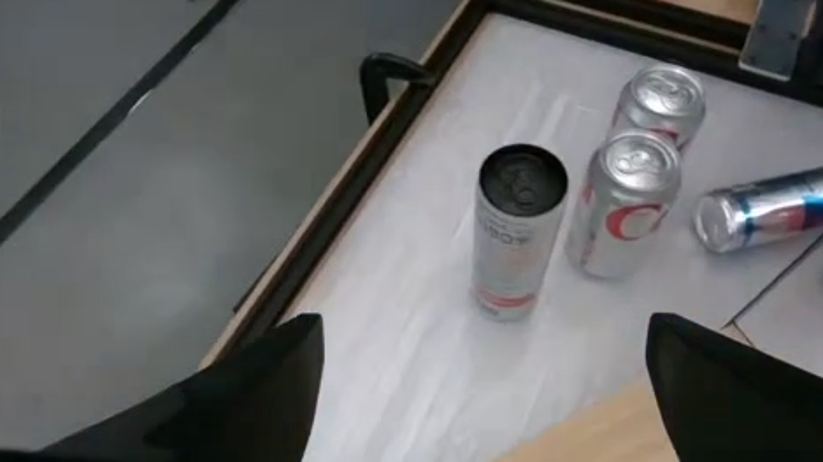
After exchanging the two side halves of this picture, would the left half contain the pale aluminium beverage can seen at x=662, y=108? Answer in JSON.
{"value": "yes"}

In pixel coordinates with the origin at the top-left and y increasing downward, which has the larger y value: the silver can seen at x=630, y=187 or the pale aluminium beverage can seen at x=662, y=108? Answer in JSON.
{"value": "the silver can"}

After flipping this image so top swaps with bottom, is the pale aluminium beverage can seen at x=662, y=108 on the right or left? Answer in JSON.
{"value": "right"}

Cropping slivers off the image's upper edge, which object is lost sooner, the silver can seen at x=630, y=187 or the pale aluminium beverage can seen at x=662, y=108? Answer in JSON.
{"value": "the pale aluminium beverage can"}

